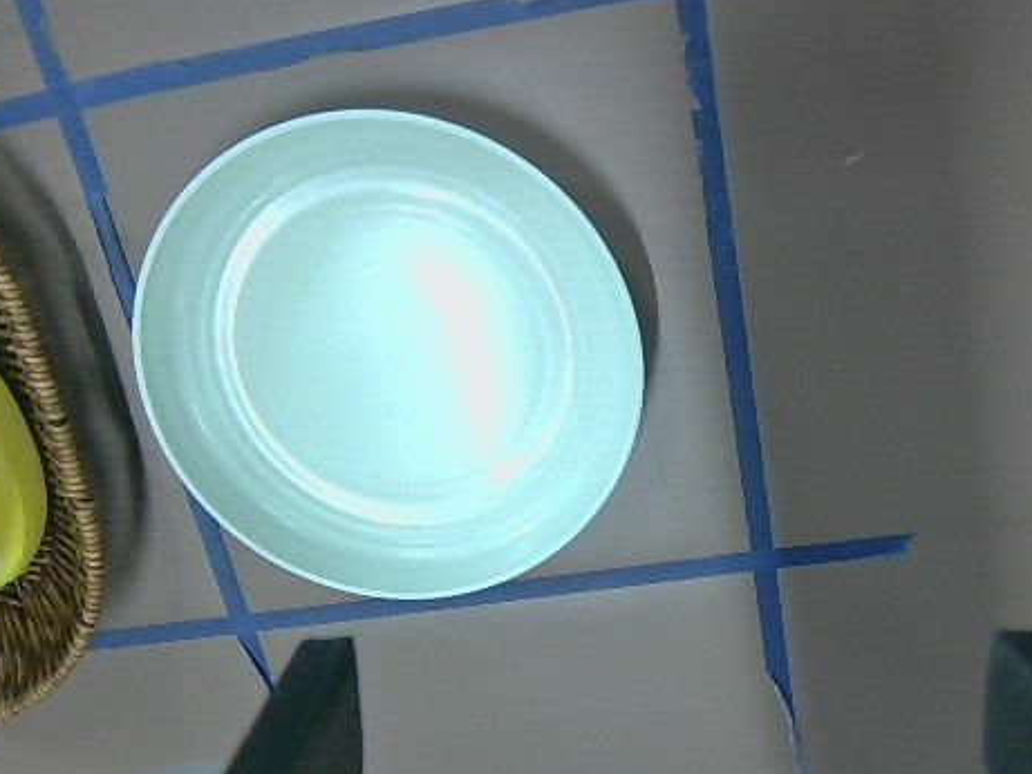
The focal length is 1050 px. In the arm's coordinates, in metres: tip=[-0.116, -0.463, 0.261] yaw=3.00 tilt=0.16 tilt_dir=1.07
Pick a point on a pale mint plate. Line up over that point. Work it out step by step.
Pale mint plate: at (390, 345)
Spot straight below the gripper: (675, 269)
Offset right in the image ≈ -0.113 m
Offset up in the image ≈ -0.028 m
Image right, in the arm's axes = (cos(yaw), sin(yaw)) = (cos(3.00), sin(3.00)) = (-0.990, 0.141)
Image up, in the arm's axes = (-sin(yaw), cos(yaw)) = (-0.141, -0.990)
Move = offset right × image right + offset up × image up = -0.113 × (-0.990, 0.141) + (-0.028) × (-0.141, -0.990) = (0.116, 0.012) m
New position = tip + move = (-0.116, -0.463) + (0.116, 0.012) = (0.000, -0.451) m
Distance to move = √(0.116² + 0.012²) = 0.117 m
Lined up already (within 0.02 m)? 0.117 ≥ 0.02, so no
